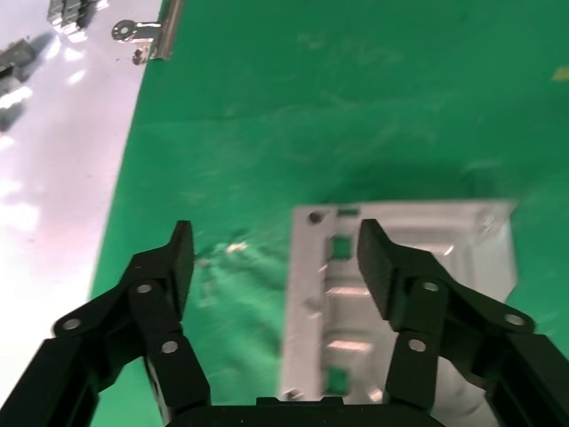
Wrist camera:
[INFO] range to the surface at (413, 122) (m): 0.267
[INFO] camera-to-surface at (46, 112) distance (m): 0.506
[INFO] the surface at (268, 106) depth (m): 0.298
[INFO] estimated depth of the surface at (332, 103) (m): 0.287
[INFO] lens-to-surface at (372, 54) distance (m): 0.295
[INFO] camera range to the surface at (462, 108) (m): 0.263
